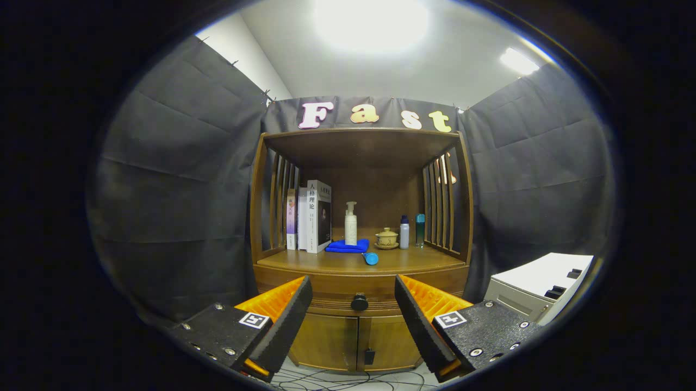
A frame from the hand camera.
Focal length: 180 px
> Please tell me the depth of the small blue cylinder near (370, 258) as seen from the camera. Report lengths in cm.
41.8
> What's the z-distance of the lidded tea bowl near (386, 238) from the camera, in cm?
59.3
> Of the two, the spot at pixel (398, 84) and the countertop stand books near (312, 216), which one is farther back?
spot at pixel (398, 84)
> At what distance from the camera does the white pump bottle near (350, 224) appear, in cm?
62.1
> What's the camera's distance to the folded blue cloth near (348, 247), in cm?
56.6
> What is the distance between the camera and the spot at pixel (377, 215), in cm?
73.3
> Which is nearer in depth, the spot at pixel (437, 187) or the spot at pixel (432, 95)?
spot at pixel (437, 187)
